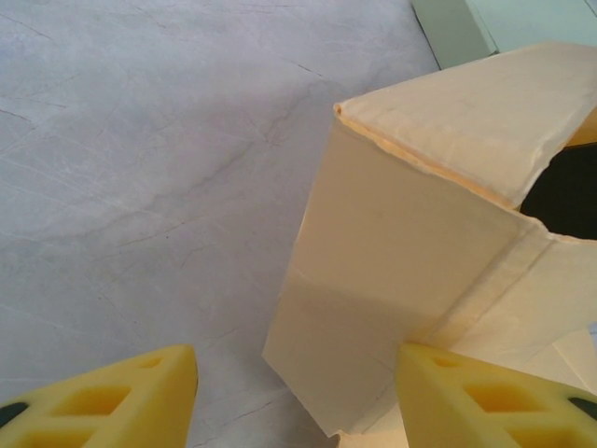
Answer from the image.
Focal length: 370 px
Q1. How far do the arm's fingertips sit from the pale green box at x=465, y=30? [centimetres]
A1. 26.9cm from the fingertips.

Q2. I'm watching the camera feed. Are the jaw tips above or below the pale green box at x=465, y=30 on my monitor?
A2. In the shot, the jaw tips are below the pale green box at x=465, y=30.

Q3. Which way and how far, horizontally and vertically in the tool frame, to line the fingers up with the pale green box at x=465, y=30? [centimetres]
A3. It's 12.2cm right and 8.4cm up.

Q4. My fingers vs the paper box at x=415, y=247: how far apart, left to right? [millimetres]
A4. It comes to 25mm right.

